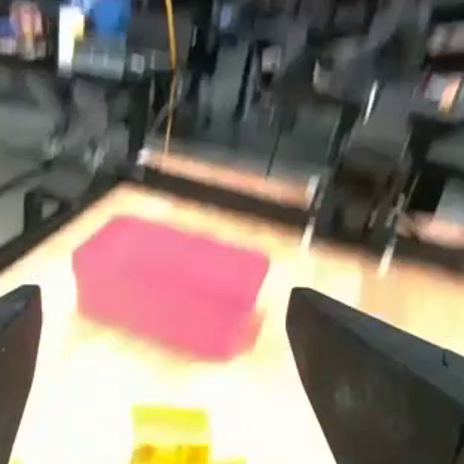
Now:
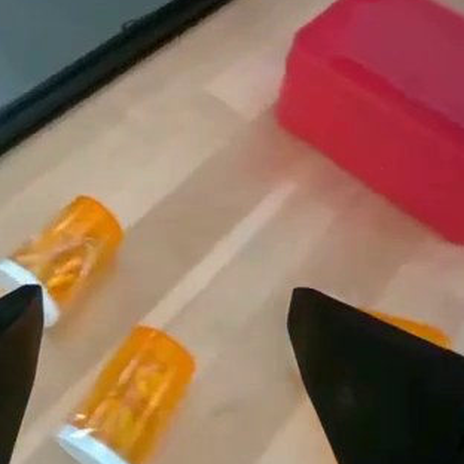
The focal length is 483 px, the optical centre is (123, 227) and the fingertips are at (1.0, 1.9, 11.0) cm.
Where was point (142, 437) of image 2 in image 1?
out of view
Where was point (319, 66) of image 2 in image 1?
[99, 271]
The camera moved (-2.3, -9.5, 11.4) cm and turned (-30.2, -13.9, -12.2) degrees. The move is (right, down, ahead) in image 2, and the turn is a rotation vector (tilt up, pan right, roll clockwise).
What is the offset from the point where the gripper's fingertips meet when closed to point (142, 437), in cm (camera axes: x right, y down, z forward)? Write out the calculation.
Same point in image 1: out of view, so can't triangulate
Depth ≈ 21.9 cm
Right of the camera = (x - centre x) · depth / focal length = (142 - 123) · 21.9 / 483 = 0.9 cm
Down from the camera = (y - centre y) · depth / focal length = (437 - 227) · 21.9 / 483 = 9.5 cm
From the fingertips = (right, down, depth) - fingertips = (0.9, 9.5, 21.9) - (1.0, 1.9, 11.0) = (-0.1, 7.6, 10.9) cm
Would closing now pinch that exact spot? no
